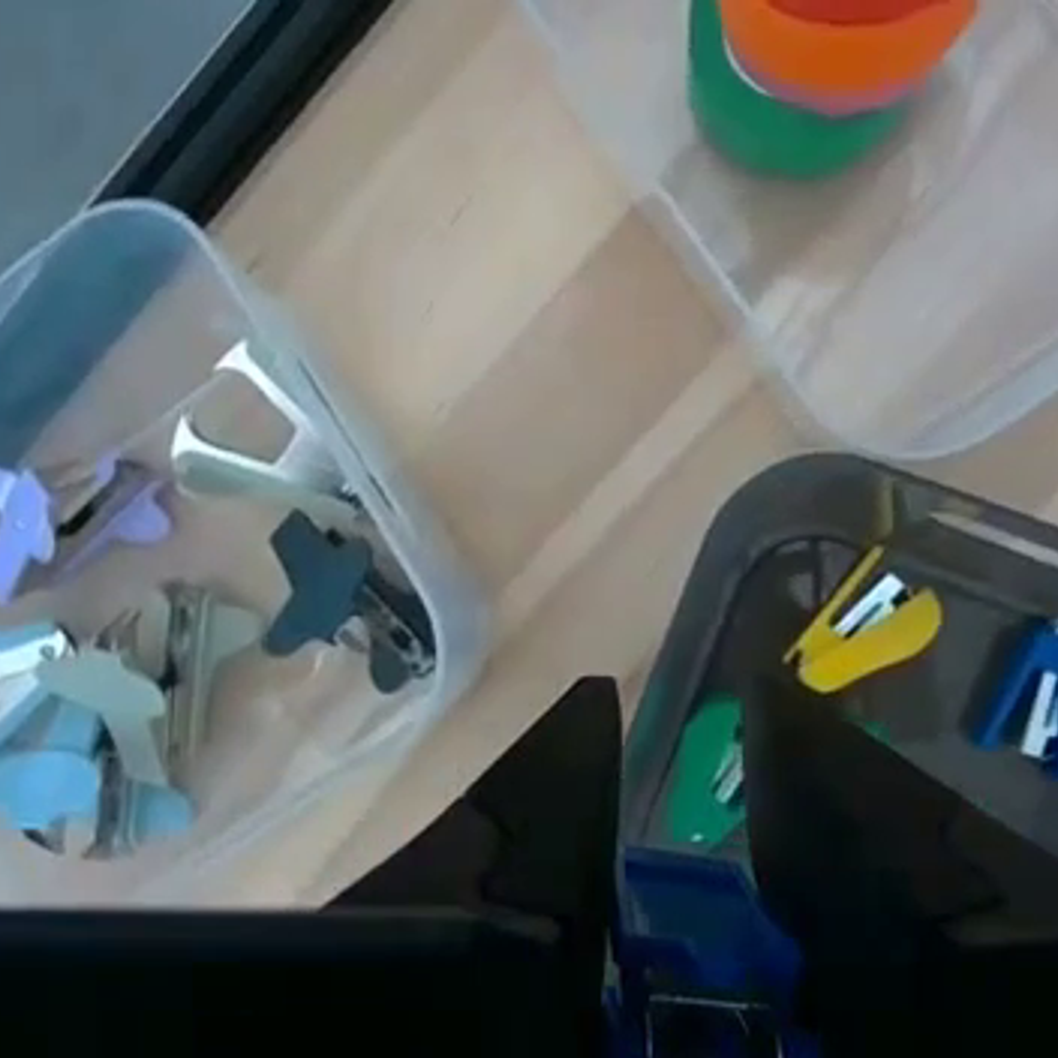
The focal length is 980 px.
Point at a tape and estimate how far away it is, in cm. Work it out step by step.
Pixel: (773, 136)
Endpoints: (690, 61), (860, 157)
Size in the image = √((860 − 690)² + (157 − 61)²) = 195 px
Actual size ≈ 5.2 cm
Distance = focal length × actual size ÷ size in the image = 980 × 5.2 ÷ 195 = 26.1 cm
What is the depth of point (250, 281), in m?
0.298
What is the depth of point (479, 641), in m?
0.283
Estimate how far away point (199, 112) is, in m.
0.284
